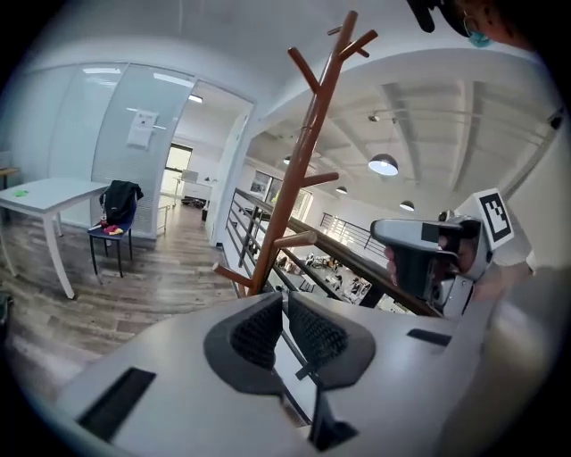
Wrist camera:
* **can see the coat rack:** True
* **depth of pixel <318, 237> (cm):** 75.3
